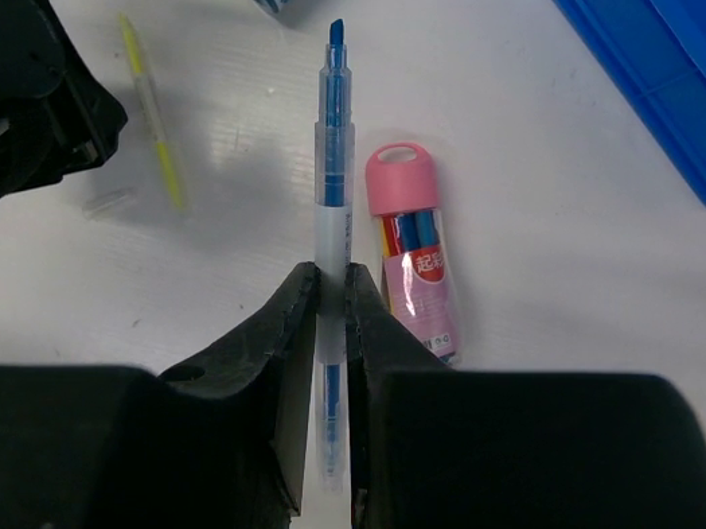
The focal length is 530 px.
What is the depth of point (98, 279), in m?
0.349
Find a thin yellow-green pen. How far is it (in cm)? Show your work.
Pixel: (135, 58)
Opposite edges: (123, 14), (180, 211)
Apparent size = sqrt((180 - 123)^2 + (211 - 14)^2) = 205 px
Actual size ≈ 13.7 cm
Distance from the camera = focal length * actual size / apparent size = 530 * 13.7 / 205 = 35.4 cm
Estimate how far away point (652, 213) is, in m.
0.327
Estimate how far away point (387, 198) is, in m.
0.301
